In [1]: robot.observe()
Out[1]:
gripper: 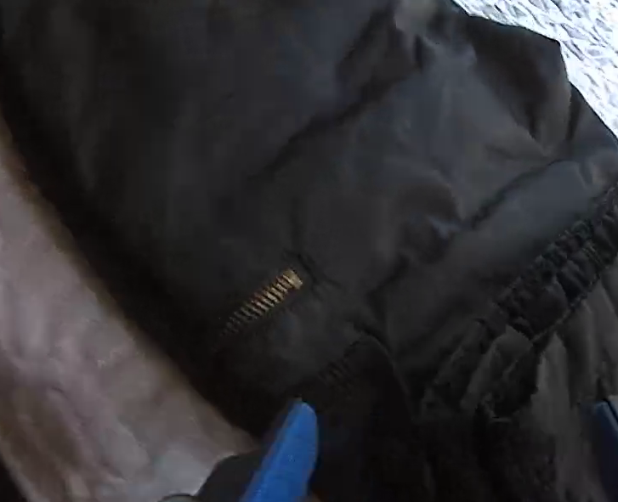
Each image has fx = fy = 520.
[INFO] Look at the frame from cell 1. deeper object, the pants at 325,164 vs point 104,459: the pants at 325,164
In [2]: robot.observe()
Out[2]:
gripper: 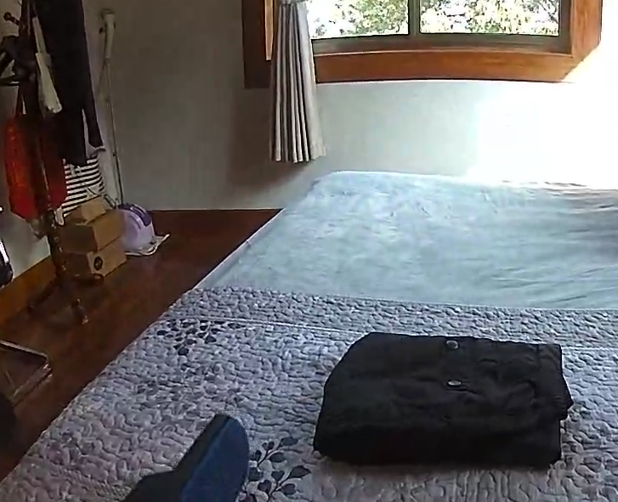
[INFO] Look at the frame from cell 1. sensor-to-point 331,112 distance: 20 centimeters
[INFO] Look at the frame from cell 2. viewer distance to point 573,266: 112 centimeters
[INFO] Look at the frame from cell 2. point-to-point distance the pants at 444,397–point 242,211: 225 centimeters
